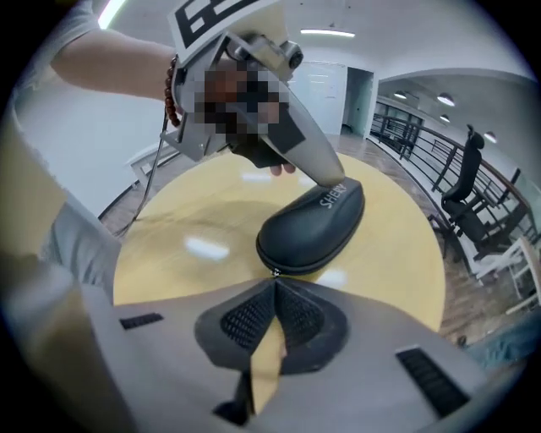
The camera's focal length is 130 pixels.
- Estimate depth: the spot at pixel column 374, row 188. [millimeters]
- 224 mm.
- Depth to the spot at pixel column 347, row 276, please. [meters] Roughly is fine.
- 0.12 m.
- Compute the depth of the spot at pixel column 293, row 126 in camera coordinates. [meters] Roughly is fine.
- 0.07 m.
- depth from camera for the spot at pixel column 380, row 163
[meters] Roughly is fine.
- 2.02 m.
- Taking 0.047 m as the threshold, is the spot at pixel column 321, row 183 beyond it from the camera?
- Yes.
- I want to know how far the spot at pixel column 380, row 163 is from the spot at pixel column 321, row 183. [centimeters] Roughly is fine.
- 303 cm.
